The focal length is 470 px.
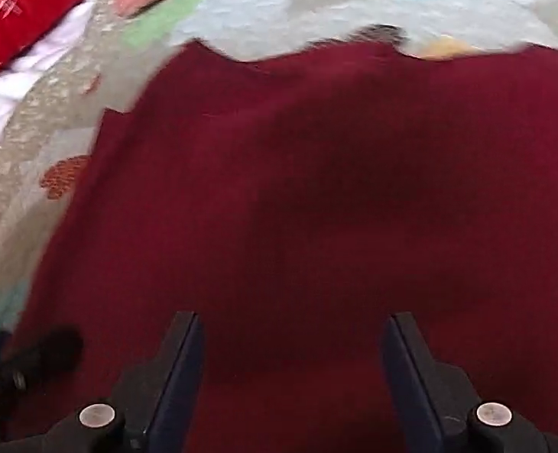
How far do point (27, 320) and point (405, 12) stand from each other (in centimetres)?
30.2

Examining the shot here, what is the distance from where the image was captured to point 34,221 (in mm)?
297

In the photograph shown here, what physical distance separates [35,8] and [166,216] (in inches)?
17.23

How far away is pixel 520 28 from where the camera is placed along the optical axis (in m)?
0.248

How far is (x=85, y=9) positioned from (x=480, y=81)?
52.4cm

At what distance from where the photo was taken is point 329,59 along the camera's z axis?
0.271m

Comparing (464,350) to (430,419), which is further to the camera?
(464,350)

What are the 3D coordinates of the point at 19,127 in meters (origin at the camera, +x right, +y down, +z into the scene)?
(-0.240, -0.089, 0.383)

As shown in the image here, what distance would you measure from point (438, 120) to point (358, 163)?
0.041 meters

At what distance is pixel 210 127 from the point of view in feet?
0.805

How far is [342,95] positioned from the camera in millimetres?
218

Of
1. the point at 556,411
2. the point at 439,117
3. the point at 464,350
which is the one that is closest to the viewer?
the point at 556,411

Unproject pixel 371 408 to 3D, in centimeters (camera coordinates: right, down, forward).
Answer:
(3.1, 6.2, 14.9)

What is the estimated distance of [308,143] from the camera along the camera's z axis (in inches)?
8.38

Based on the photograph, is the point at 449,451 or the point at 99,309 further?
the point at 99,309

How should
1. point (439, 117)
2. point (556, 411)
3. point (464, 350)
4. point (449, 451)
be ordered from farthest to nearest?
point (439, 117)
point (464, 350)
point (556, 411)
point (449, 451)

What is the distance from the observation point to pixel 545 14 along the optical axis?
0.247 metres

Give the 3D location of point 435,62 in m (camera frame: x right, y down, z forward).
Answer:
(0.080, -0.083, 0.222)

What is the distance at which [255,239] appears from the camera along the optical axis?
0.194 m

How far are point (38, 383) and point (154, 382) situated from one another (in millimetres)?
112

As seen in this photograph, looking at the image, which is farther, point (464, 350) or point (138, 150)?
point (138, 150)

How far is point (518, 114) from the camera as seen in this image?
0.183m

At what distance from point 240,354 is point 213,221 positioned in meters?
0.062
